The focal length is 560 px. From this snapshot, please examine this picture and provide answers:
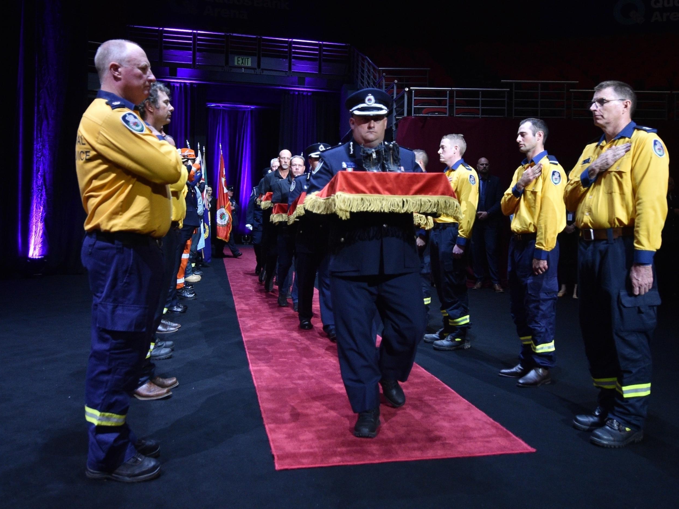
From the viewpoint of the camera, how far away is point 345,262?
8.78 feet

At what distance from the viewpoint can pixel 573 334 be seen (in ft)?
16.7

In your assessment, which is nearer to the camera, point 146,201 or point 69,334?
point 146,201

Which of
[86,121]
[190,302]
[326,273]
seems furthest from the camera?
[190,302]

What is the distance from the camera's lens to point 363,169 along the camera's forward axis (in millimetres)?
2751

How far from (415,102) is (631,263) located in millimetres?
9598

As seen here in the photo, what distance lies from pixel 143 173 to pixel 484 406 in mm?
2168

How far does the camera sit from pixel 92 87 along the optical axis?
12.4 m

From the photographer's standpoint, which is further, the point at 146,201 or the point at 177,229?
the point at 177,229

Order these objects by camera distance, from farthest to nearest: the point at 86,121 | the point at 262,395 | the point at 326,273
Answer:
the point at 326,273, the point at 262,395, the point at 86,121

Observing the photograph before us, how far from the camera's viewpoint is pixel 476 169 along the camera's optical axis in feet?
27.3

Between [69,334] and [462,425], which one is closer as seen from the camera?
[462,425]

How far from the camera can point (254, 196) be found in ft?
27.6

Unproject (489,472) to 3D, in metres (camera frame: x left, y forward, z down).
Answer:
(-0.61, 2.27, 0.89)

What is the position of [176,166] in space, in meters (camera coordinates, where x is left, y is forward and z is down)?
(0.61, 2.14, -0.33)

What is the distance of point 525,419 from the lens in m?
2.91

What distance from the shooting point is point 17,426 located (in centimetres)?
280

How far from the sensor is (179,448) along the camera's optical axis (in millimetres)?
2539

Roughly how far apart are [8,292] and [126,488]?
6.04m

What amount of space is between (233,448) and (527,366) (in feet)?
6.91

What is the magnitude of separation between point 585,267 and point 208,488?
78.1 inches

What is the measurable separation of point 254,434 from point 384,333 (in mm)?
790

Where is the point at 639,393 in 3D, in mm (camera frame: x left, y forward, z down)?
(-1393, 2551, 646)
